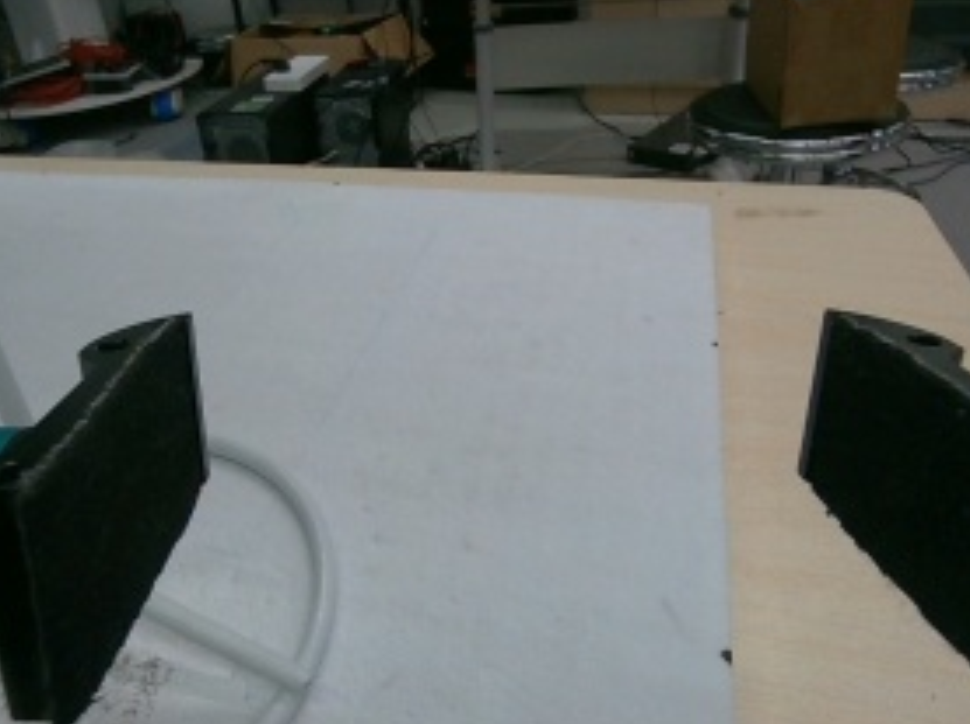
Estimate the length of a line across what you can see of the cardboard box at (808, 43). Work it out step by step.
Actual span ≈ 23.0 cm
Opposite edges: (747, 43), (905, 43)
Span in pixels = 905 - 747 = 158 px
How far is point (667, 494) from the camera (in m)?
0.210
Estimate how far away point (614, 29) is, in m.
1.792
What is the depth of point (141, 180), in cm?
45.1
